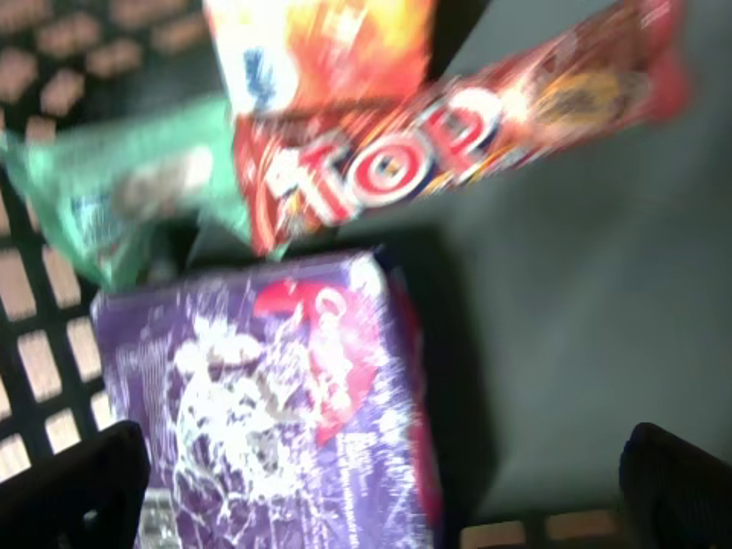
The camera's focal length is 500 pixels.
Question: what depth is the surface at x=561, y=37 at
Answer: 18.2 centimeters

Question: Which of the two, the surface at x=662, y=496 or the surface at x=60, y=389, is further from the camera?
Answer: The surface at x=60, y=389

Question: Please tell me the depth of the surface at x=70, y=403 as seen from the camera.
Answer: 22.0 centimeters

